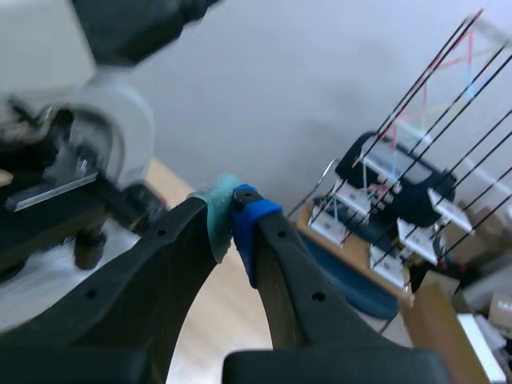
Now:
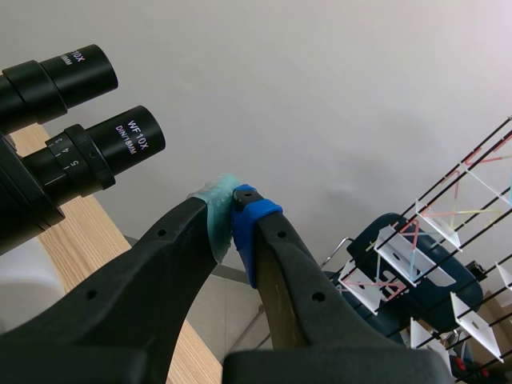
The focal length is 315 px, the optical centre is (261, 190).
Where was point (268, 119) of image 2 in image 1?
[248, 57]
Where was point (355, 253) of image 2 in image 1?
[343, 172]
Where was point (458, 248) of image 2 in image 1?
[430, 143]
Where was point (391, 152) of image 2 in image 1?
[364, 75]
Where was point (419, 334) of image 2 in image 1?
[405, 229]
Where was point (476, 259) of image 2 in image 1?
[447, 168]
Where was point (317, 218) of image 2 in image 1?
[303, 149]
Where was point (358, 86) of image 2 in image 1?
[327, 13]
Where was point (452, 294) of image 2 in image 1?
[429, 189]
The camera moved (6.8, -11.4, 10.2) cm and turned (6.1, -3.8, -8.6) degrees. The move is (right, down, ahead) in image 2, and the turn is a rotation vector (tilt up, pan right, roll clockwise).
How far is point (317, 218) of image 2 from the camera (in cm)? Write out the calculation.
Match in image 1: (303, 149)
Lens distortion: small
With the camera's turn undone = (303, 149) rotated by (-6.1, 3.8, 8.6) degrees = (327, 191)
Shift in y = 191 − 218 = -27 px
Pixels from centre = 191 − 190 = 1 px
Depth = (focal length × move down − pixels from centre × move ahead) ÷ shift = (315 × (-11.4) − 1 × 10.2) ÷ (-27) = (-3591 − 10.2) ÷ (-27) = -3601.2 ÷ (-27) = 133.4 cm
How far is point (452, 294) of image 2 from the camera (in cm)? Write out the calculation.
Match in image 1: (429, 189)
Lens distortion: small
With the camera's turn undone = (429, 189) rotated by (-6.1, 3.8, 8.6) degrees = (454, 251)
Shift in y = 251 − 294 = -43 px
Pixels from centre = 251 − 190 = 61 px
Depth = (focal length × move down − pixels from centre × move ahead) ÷ shift = (315 × (-11.4) − 61 × 10.2) ÷ (-43) = (-3591 − 622.2) ÷ (-43) = -4213.2 ÷ (-43) = 98.0 cm
